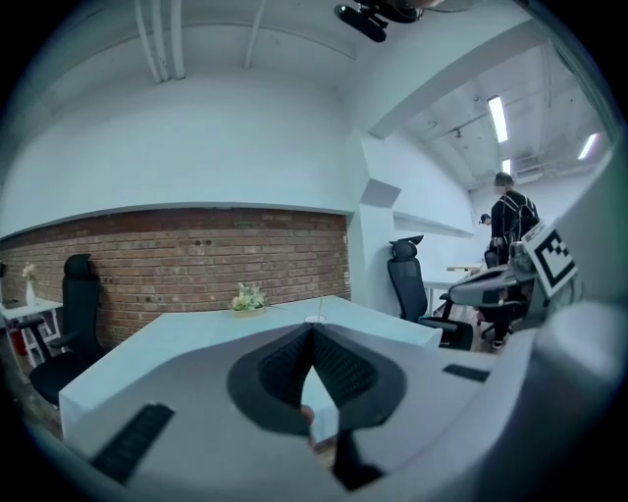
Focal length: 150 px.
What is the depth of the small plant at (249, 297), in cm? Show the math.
True size: about 15.0 cm
Edges: (236, 297), (263, 297)
Size in pixels = 263 - 236 = 27 px
Distance = focal length * true size / size in pixels = 150 * 15.0 / 27 = 83.3 cm
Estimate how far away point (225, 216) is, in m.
0.88
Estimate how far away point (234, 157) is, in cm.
79.0
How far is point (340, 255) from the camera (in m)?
1.22
